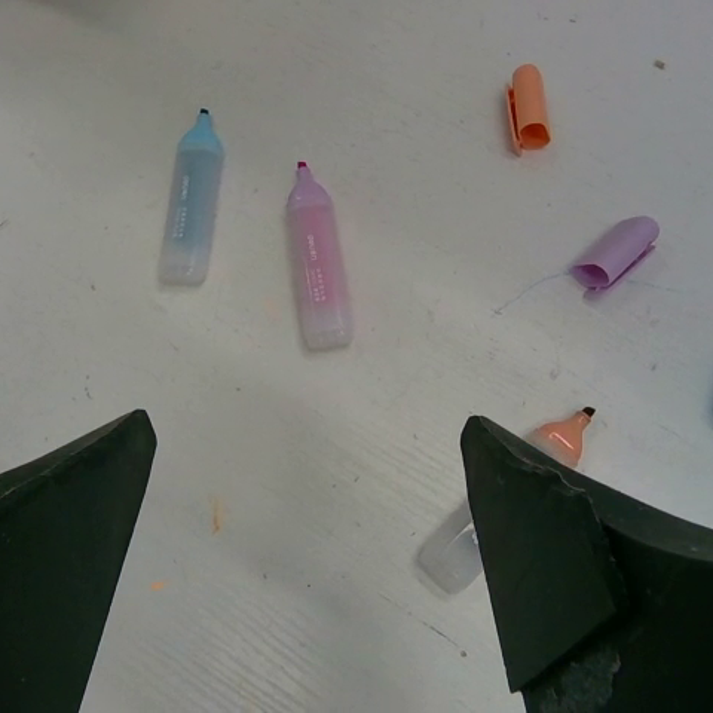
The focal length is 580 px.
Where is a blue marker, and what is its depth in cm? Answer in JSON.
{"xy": [199, 162], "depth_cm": 30.7}
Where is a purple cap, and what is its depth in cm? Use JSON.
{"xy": [629, 241], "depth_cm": 27.3}
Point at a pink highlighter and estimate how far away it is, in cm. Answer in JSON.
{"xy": [321, 290], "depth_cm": 28.3}
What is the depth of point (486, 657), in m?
0.242
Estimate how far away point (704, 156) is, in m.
0.307
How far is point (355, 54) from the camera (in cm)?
33.7
